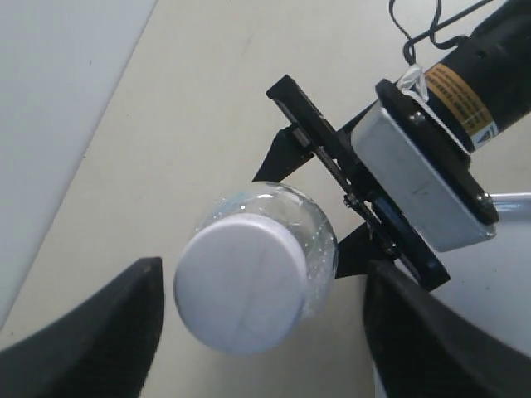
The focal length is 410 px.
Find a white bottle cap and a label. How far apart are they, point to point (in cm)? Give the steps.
White bottle cap: at (241, 285), depth ≈ 11.1 cm
Label: at (446, 84), depth ≈ 22.6 cm
Difference in the image plane ≈ 13.4 cm
Depth difference = 22.6 − 11.1 = 11.5 cm
Total distance = √(difference in the image plane² + depth difference²) = √(13.4² + 11.5²) = 17.7 cm
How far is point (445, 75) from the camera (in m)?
0.23
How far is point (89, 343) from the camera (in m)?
0.07
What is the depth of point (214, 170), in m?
0.40
